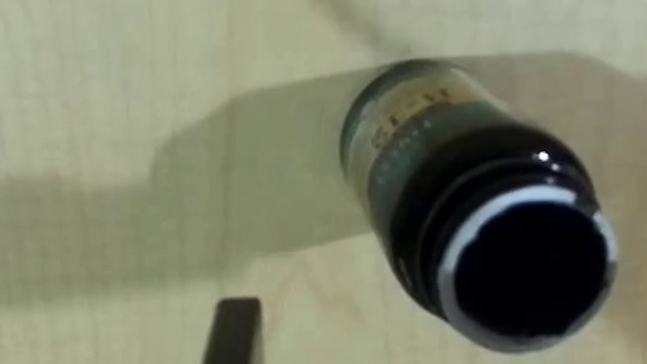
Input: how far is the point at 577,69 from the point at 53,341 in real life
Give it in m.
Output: 0.170 meters
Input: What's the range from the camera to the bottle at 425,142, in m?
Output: It's about 0.202 meters away.
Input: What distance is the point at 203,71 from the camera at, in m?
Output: Approximately 0.239 meters.
